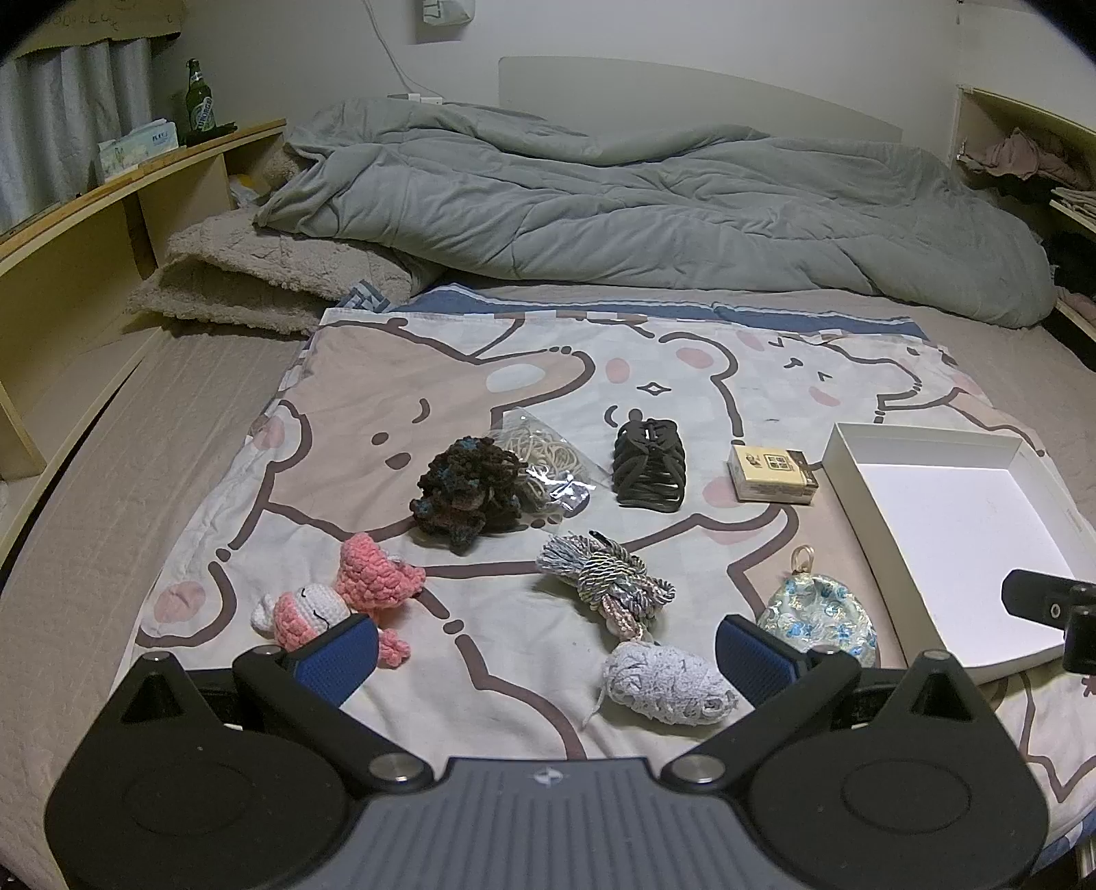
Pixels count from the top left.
Q: If a level laser beam moves downward across the image from its top, which of the dark brown scrunchie or the grey yarn ball does it cross first?
A: the dark brown scrunchie
Q: To widen the gap between the grey yarn ball and the pink crochet toy by nudging only the pink crochet toy, which side of the pink crochet toy do you touch, right or left, in the camera's view?
A: right
Q: Taking x as the pixel column, increasing rightward, which object would argmax over x return: the pink crochet toy or the grey yarn ball?
A: the grey yarn ball
Q: To tow the beige pillow located at x=268, y=274 toward the nearer side edge of the picture, do you pull it left?
A: yes
Q: If this photo were rotated 180 degrees, which would then sit nearer the bottom edge, the dark brown scrunchie or the grey yarn ball?
A: the dark brown scrunchie
